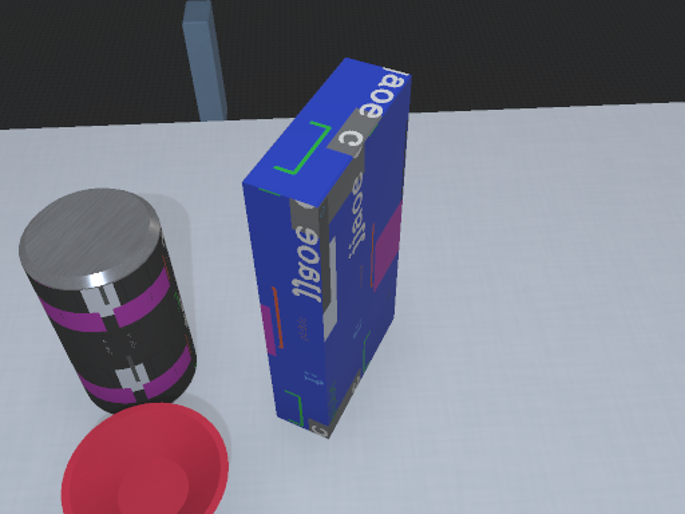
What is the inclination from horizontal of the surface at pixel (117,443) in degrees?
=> 45 degrees
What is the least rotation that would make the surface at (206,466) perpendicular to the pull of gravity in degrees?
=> 45 degrees
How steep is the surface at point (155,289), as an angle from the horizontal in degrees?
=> 90 degrees
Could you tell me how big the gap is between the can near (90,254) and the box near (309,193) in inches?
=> 2 in
